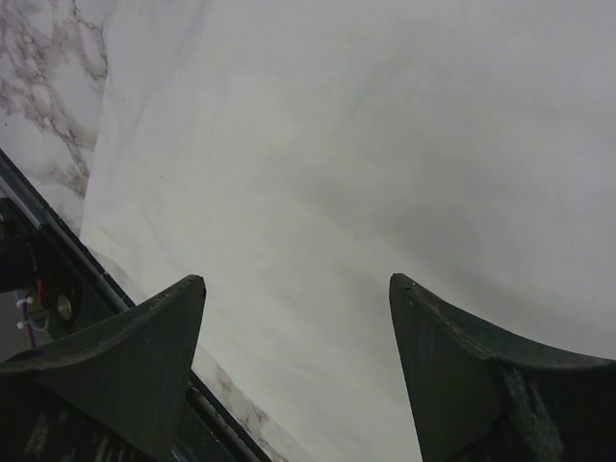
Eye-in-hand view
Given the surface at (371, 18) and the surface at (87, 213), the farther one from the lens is the surface at (87, 213).
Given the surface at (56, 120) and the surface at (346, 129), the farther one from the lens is the surface at (56, 120).
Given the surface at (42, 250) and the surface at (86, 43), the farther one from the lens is the surface at (42, 250).
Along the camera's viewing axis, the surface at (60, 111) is 389 mm out.
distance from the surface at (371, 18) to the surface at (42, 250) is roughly 450 mm
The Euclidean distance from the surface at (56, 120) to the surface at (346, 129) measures 348 mm.
